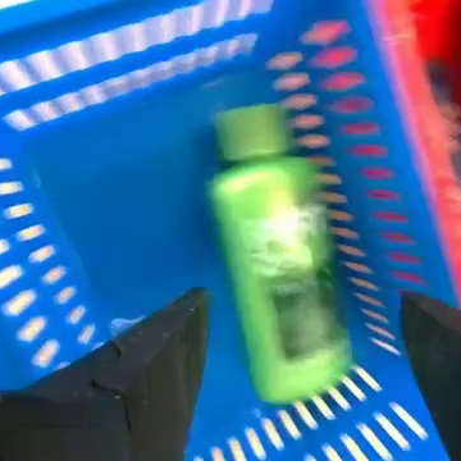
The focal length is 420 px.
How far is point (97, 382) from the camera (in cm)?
6.0
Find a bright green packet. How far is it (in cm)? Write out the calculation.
Location: (278, 295)
Opposite edges: (248, 106), (305, 399)
Apparent size = √((305 - 248)² + (399 - 106)²) = 298 px
Physical size ≈ 9.7 cm
Distance from the camera = focal length · physical size / apparent size = 420 · 9.7 / 298 = 13.7 cm
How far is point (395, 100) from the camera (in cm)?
10.5
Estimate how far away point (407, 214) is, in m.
0.12
